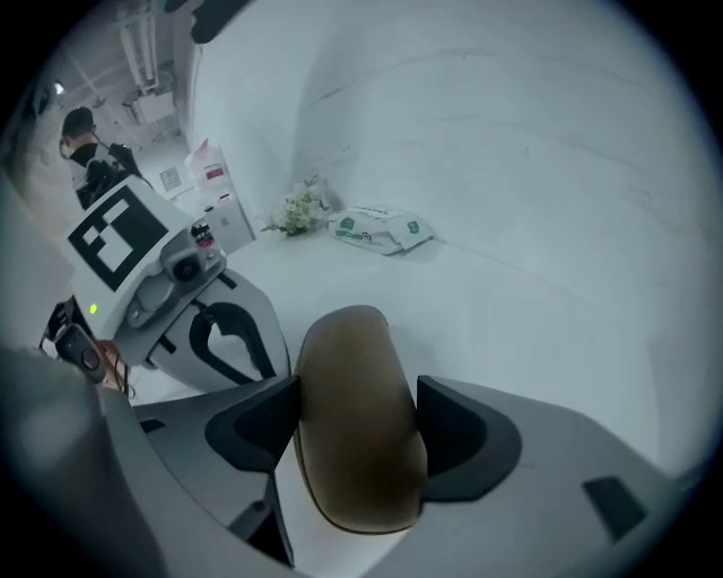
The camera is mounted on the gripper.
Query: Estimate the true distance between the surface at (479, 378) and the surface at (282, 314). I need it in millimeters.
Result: about 237 mm
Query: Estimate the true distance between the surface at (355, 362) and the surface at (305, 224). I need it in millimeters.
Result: about 385 mm
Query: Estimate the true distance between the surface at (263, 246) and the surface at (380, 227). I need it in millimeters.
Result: about 309 mm
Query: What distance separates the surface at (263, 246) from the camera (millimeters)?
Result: about 401 mm
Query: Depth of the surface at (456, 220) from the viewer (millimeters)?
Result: about 259 mm
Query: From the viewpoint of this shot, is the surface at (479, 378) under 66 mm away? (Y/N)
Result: N
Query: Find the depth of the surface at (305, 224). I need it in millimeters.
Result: about 393 mm
